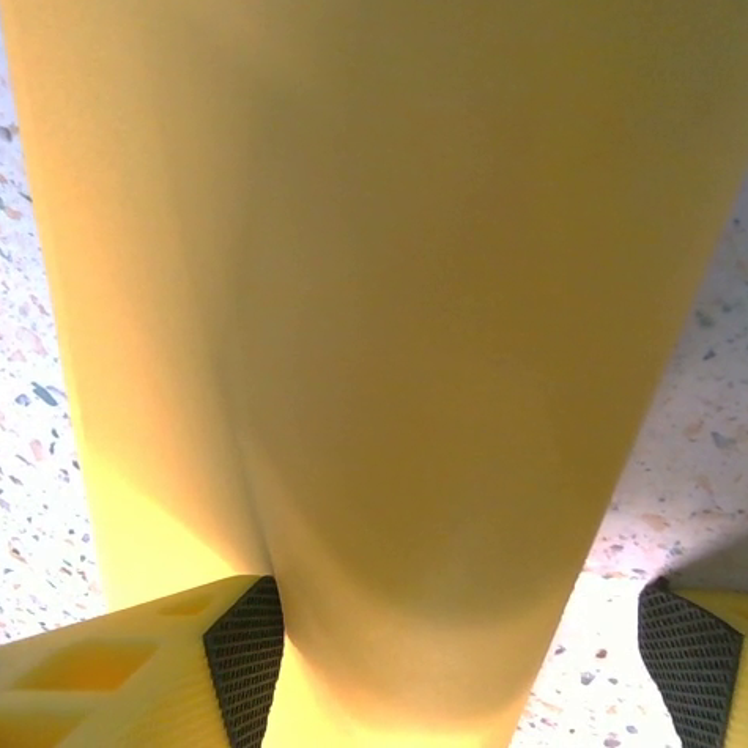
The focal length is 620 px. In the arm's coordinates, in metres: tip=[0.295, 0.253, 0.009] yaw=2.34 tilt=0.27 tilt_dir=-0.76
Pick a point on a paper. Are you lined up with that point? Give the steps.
Paper: pixel (400, 276)
Going straight down, the gripper lands at: (474, 601)
Offset right in the picture ≈ -0.008 m
Offset up in the picture ≈ 0.051 m
Picture right, in the arm's axes = (cos(yaw), sin(yaw)) = (cos(2.34), sin(2.34)) = (-0.696, 0.718)
Picture up, in the arm's axes = (-sin(yaw), cos(yaw)) = (-0.718, -0.696)
Move = offset right × picture right + offset up × picture up = -0.008 × (-0.696, 0.718) + 0.051 × (-0.718, -0.696) = (-0.031, -0.041) m
Target = tip + move = (0.295, 0.253) + (-0.031, -0.041) = (0.264, 0.212) m
Distance to move = √((-0.031)² + (-0.041)²) = 0.051 m
Lined up (within 0.02 m)? 0.051 ≥ 0.02, so no
